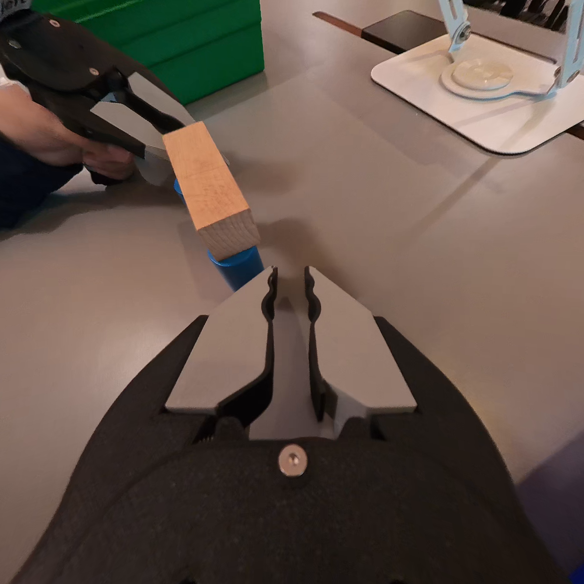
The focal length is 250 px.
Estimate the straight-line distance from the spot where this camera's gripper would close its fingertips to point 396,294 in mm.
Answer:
91

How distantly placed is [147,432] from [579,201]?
0.34 metres

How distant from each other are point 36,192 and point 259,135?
9.73 inches

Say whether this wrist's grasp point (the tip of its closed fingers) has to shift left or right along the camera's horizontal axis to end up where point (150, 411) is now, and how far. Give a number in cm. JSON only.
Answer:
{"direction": "left", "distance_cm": 3.6}

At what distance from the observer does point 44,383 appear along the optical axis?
188 millimetres

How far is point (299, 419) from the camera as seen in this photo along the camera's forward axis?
0.522ft

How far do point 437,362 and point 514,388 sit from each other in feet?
0.15

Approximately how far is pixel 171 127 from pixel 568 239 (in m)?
0.35

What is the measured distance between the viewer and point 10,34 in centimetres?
16.9

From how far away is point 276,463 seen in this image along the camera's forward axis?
49mm

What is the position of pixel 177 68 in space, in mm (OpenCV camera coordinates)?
(-144, -281, 308)

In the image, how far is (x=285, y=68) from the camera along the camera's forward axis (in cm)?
36.4

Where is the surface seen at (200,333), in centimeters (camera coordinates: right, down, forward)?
(-3.2, 1.5, 8.6)

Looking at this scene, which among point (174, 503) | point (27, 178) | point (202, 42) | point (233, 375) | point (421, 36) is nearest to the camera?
point (174, 503)

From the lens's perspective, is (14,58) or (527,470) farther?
(14,58)

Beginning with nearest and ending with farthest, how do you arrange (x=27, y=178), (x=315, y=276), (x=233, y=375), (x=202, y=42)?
(x=233, y=375) → (x=315, y=276) → (x=27, y=178) → (x=202, y=42)

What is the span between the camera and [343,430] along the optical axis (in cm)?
5.9

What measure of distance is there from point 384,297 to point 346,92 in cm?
29.5

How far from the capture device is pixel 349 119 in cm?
29.4

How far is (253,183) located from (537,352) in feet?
0.90

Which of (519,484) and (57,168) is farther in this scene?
(57,168)

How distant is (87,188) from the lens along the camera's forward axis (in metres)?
0.29

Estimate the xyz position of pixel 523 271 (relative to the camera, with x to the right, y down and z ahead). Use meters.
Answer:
(0.177, -0.016, 0.188)

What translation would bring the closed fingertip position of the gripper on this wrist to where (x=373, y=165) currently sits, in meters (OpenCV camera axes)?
(0.085, -0.117, 0.102)

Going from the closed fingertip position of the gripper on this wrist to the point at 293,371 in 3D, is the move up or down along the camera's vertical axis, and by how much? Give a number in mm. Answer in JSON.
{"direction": "down", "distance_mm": 70}

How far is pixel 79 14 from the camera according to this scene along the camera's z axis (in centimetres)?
35.8

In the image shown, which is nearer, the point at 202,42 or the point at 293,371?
the point at 293,371
